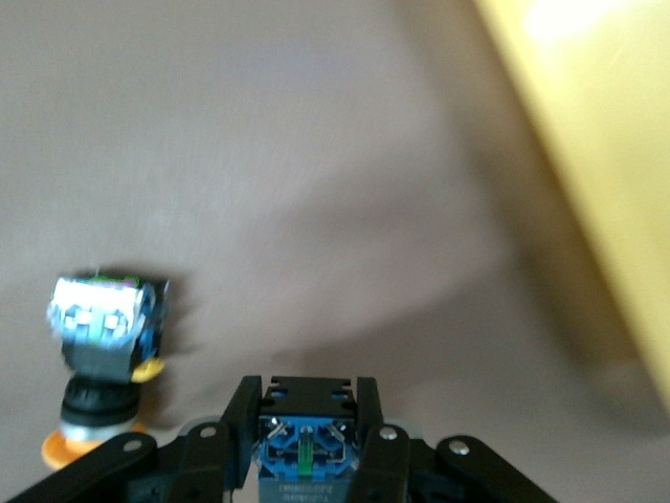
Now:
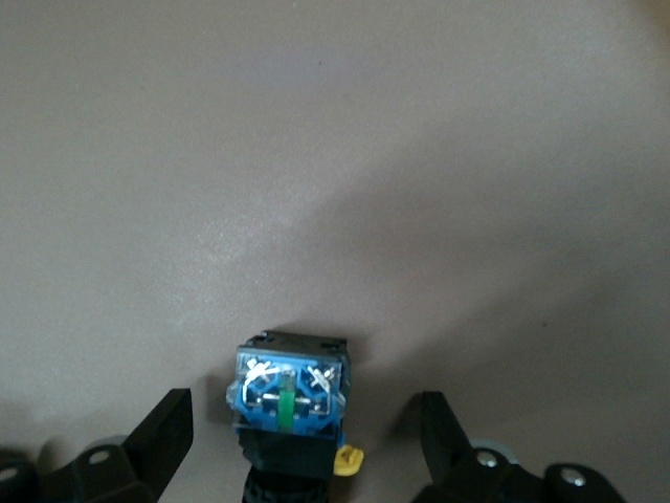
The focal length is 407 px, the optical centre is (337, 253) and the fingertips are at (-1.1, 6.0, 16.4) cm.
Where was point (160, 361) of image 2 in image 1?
[4, 285]
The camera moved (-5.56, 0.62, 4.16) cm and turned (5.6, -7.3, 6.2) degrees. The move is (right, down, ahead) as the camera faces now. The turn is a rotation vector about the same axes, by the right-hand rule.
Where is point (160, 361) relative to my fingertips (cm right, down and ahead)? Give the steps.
Match in image 1: (4, 285)
Lens distortion: small
Without the rotation = (4, 285) rotated by (-5.6, 7.3, -6.2) degrees = (85, 352)
Shift in x = 85 - 160 = -75 px
Pixels from centre = 85 - 337 = -252 px
Depth = (focal length * move right - pixels from centre * move ahead) / shift = (407 * (-5.56) - (-252) * 4.16) / (-75) = (-2262.92 - (-1048.32)) / (-75) = -1214.6 / (-75) = 16.2 cm
Right of the camera = (x - centre x) * depth / focal length = (160 - 337) * 16.2 / 407 = -7.0 cm
Down from the camera = (y - centre y) * depth / focal length = (361 - 253) * 16.2 / 407 = 4.3 cm
From the fingertips = (right, down, depth) - fingertips = (-7.0, 4.3, 16.2) - (-1.1, 6.0, 16.4) = (-5.9, -1.7, -0.2) cm
Between the fingers? no
